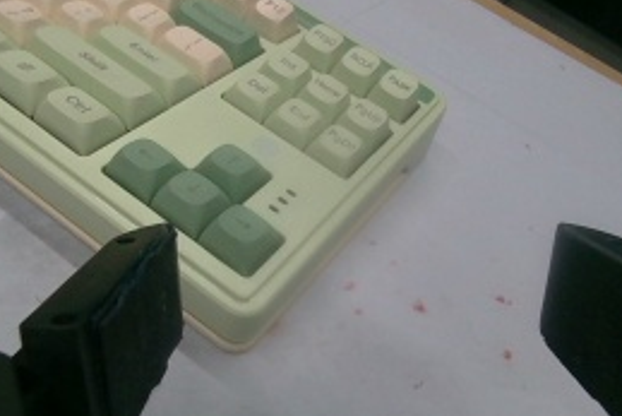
Input: how wide would u say the Ctrl key at x=80, y=121 is
Answer in inches. Number only.
Output: 0.9
Input: depth of the keyboard
Answer in inches. Number only.
Output: 7.2
